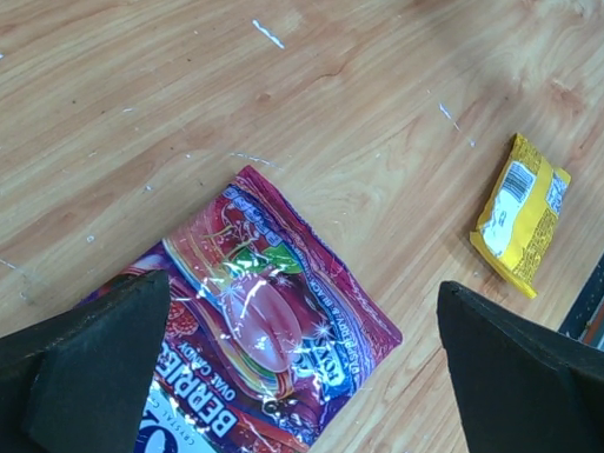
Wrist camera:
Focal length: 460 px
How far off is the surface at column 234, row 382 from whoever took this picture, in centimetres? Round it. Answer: about 22 centimetres
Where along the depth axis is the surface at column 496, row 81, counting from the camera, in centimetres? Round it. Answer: about 38 centimetres
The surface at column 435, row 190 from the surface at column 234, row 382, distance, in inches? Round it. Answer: about 8 inches
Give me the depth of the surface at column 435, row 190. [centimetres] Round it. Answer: about 32 centimetres
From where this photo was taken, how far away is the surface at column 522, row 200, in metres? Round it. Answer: about 0.33 metres
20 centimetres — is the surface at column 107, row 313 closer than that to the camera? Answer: yes
